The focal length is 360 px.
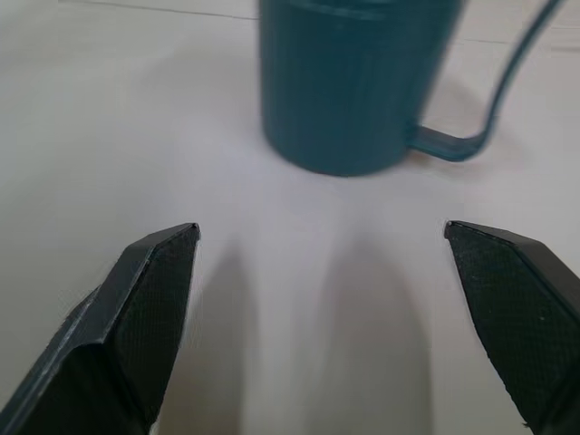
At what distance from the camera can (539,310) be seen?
0.065 meters

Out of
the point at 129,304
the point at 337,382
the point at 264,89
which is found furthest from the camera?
the point at 264,89

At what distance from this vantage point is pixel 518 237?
0.079 metres

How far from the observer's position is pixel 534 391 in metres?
0.065

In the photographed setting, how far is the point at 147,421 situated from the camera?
2.60 inches

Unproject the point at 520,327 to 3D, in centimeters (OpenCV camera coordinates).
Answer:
(4.6, 2.2, 6.9)

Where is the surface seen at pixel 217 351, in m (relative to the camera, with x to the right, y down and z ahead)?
(-0.020, 0.039, 0.104)

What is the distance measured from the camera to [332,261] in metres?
0.126

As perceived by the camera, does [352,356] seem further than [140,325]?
Yes

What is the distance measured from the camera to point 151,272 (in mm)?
71

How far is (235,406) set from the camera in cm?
9.5

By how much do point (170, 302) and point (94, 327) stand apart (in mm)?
21

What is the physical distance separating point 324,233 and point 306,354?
4.6 centimetres

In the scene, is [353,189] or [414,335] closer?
[414,335]

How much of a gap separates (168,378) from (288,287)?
0.169 ft

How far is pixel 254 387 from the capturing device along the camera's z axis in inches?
3.88

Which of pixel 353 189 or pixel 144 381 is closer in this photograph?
pixel 144 381

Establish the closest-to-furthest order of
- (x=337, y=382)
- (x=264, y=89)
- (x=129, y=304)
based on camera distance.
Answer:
(x=129, y=304)
(x=337, y=382)
(x=264, y=89)

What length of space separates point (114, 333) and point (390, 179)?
0.418ft

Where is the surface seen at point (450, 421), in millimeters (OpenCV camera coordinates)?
(44, 54, 94)

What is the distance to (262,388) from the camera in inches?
3.88

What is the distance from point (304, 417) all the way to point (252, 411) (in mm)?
14

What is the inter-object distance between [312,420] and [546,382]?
2.20 inches
